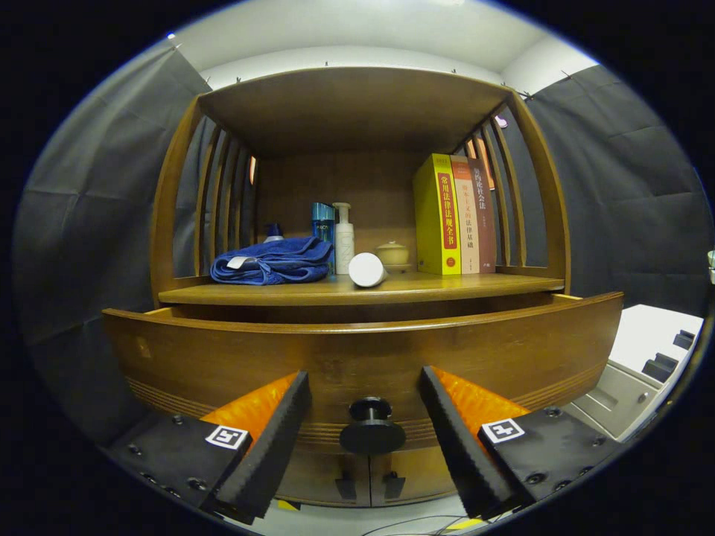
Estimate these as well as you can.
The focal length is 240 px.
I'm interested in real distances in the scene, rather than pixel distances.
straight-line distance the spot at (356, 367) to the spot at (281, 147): 61.8 centimeters.
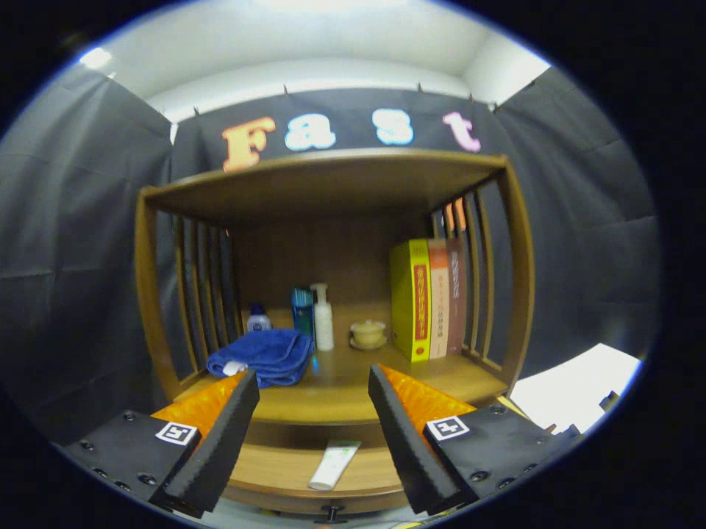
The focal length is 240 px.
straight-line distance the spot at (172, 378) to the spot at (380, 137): 125.9 centimeters.
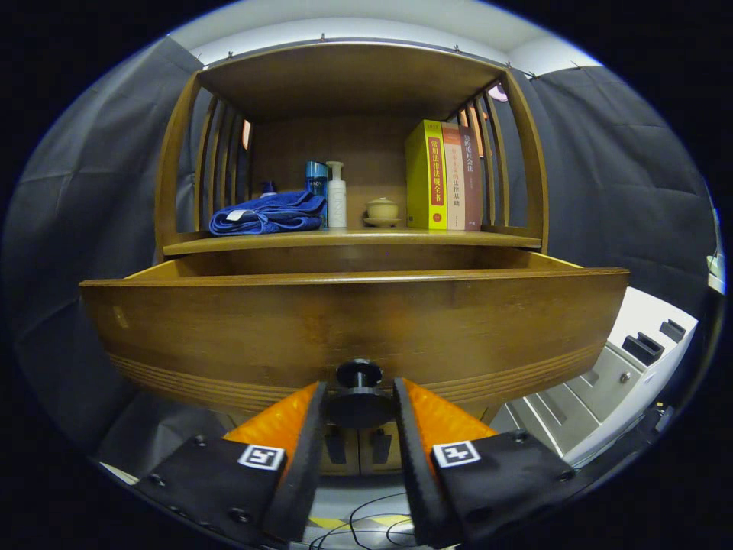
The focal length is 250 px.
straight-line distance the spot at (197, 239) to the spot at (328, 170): 35.4 centimeters.
